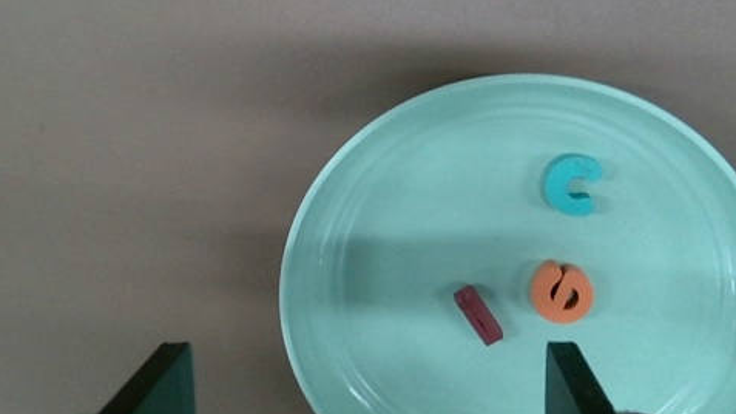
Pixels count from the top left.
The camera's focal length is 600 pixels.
gripper cam: up or down to line up with the plate at pixel (374, 215)? Format: JSON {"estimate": "up"}
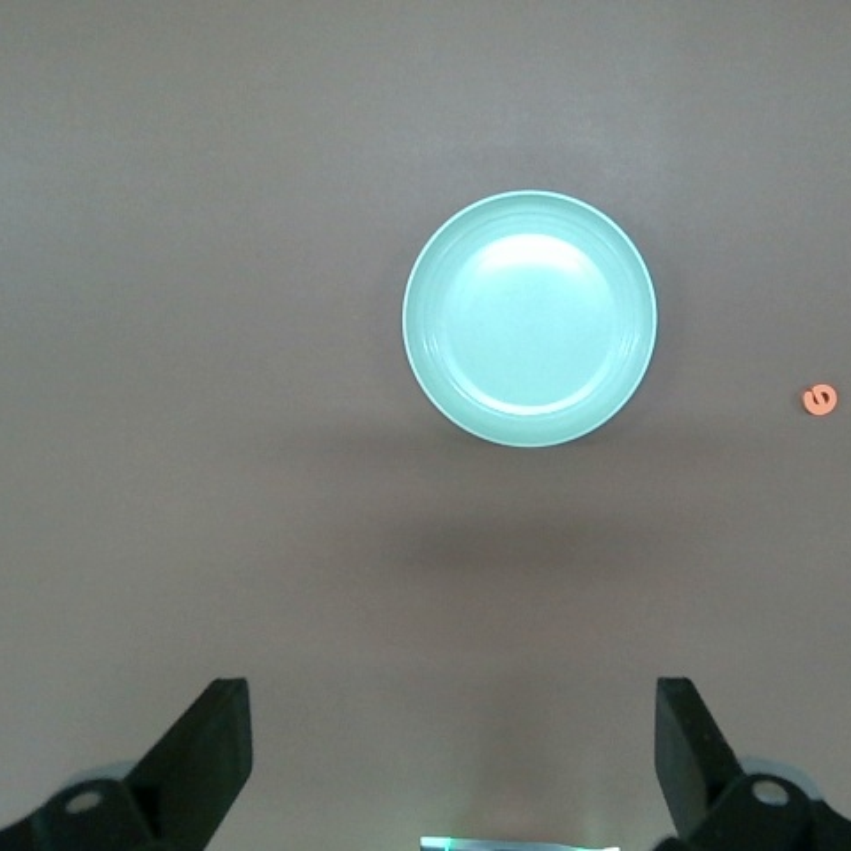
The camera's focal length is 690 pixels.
gripper cam: up or down to line up with the green plate at pixel (529, 320)? Format: JSON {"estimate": "up"}
